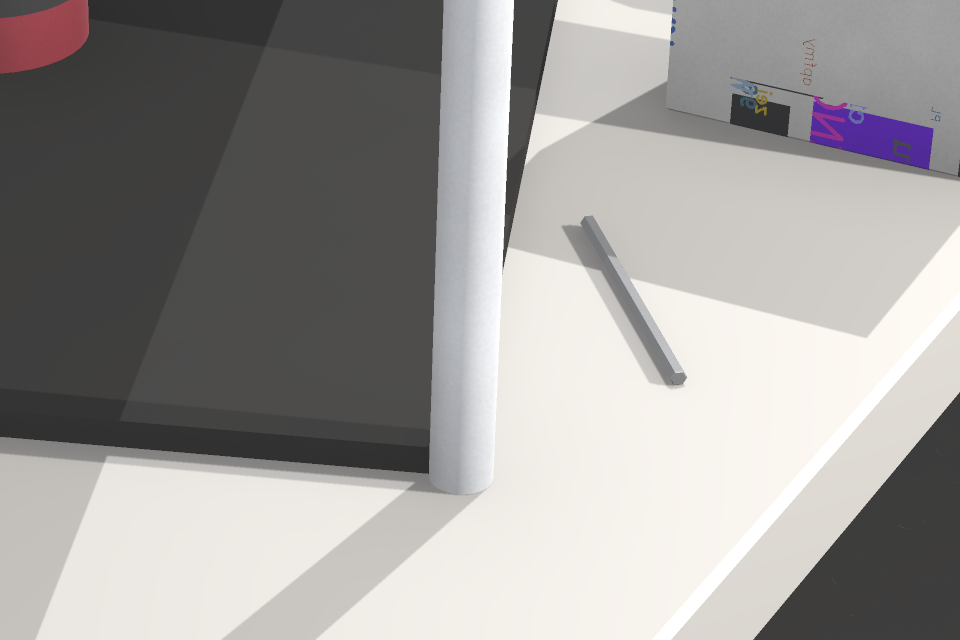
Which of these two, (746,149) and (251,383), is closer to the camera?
(251,383)

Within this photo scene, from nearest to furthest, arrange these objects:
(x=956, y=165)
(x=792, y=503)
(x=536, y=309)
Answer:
(x=792, y=503) → (x=536, y=309) → (x=956, y=165)

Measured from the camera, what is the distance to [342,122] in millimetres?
756

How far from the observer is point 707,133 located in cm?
77.2

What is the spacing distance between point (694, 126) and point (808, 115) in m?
0.03

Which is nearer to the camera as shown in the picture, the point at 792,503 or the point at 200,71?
the point at 792,503

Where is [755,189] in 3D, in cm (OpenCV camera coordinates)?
(6.6, -3.1, 74.7)

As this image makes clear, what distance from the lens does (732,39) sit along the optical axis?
76.5 centimetres

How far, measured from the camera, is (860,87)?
756 mm

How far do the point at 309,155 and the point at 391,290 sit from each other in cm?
6.7

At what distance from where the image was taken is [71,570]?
60.0 centimetres

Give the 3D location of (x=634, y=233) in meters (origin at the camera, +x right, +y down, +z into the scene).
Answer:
(0.036, -0.020, 0.725)

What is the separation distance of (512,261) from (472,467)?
0.321 feet

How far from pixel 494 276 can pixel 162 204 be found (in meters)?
0.14

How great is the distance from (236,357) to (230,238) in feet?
0.17

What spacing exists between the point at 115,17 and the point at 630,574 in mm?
266

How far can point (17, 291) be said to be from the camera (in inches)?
26.73

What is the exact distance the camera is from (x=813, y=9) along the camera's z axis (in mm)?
752

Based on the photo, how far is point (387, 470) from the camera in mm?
634

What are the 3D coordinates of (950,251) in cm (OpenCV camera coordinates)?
(10.9, -1.6, 72.3)

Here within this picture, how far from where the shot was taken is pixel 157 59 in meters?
0.78

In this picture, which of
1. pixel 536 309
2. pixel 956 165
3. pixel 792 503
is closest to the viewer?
pixel 792 503
